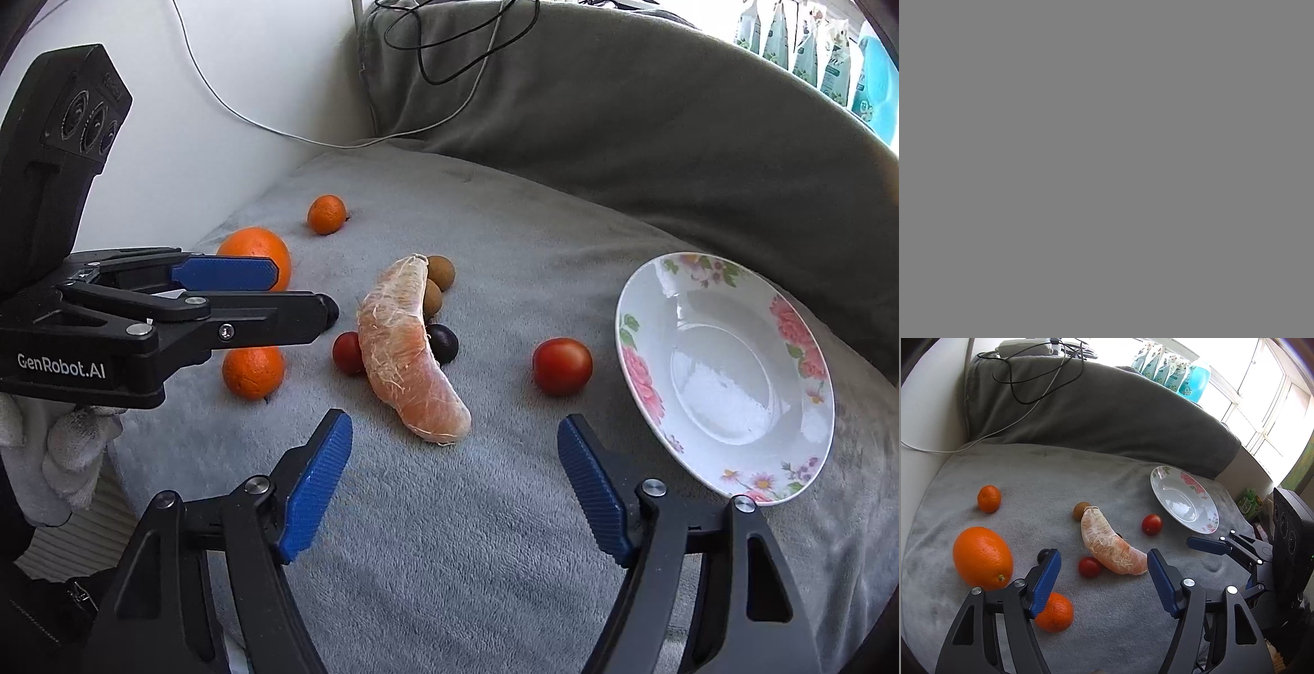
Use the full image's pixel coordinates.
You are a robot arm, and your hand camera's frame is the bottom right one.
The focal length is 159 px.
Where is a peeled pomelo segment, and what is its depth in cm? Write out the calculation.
Location: (1111, 545)
Edge pixels: (1097, 560), (1119, 536)
Span in pixels = √((1119 − 1097)² + (560 − 536)²) = 33 px
Actual span ≈ 3.7 cm
Distance = focal length × actual span / span in pixels = 159 × 3.7 / 33 = 17.8 cm
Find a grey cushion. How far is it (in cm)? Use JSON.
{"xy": [1107, 407], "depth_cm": 28.4}
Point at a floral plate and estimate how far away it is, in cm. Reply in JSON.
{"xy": [1184, 502], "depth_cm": 31.4}
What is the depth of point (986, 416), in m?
0.23
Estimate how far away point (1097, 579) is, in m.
0.17
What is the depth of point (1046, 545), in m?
0.18
